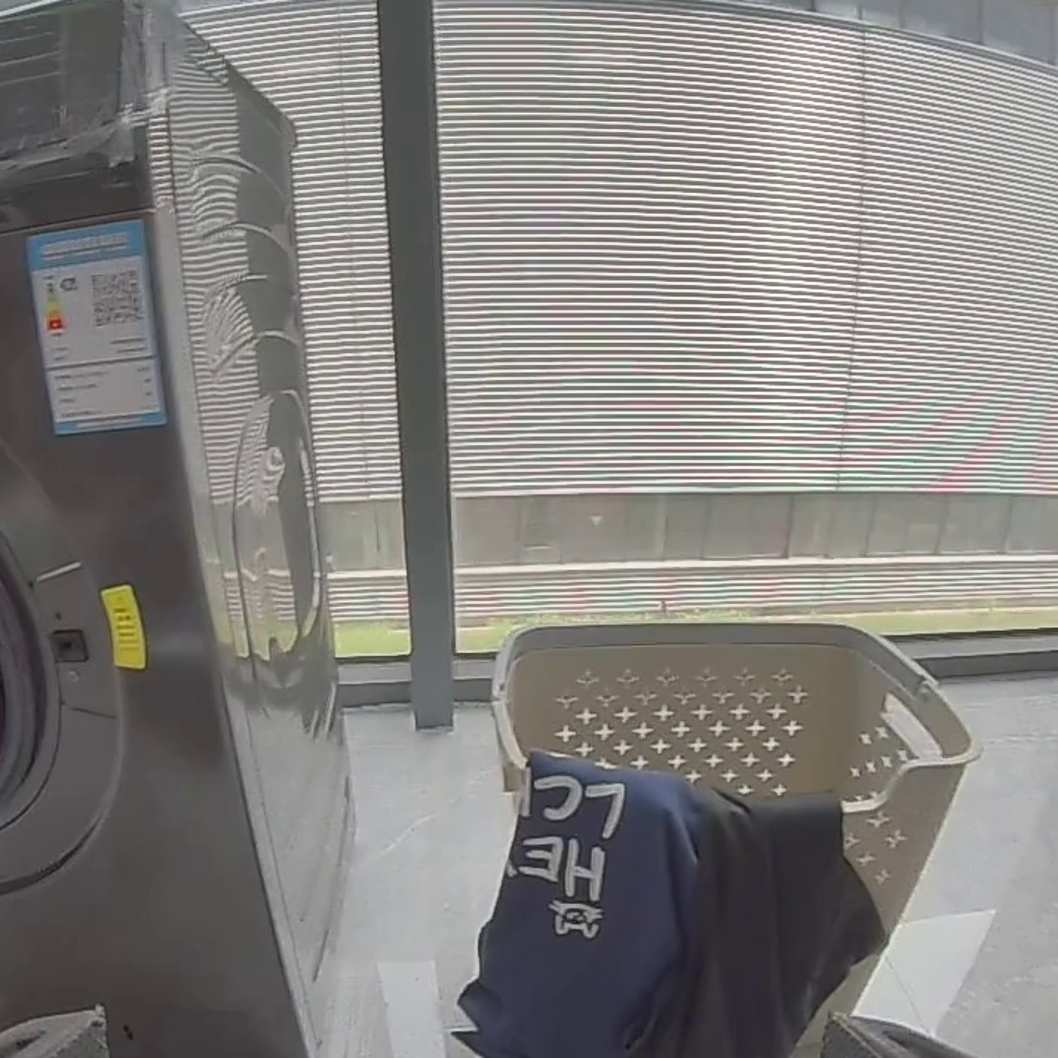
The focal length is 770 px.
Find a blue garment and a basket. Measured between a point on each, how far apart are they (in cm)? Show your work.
Blue garment: at (585, 941), depth ≈ 51.3 cm
Basket: at (724, 704), depth ≈ 75.6 cm
Gap across the image ≈ 23.5 cm
Depth gap = 75.6 - 51.3 = 24.3 cm
Distance = √(gap across the image² + depth gap²) = √(23.5² + 24.3²) = 33.8 cm
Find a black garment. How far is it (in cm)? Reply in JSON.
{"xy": [784, 925], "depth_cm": 50.8}
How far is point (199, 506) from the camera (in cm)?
42.7
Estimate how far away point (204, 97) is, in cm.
40.2
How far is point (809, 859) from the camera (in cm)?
50.5
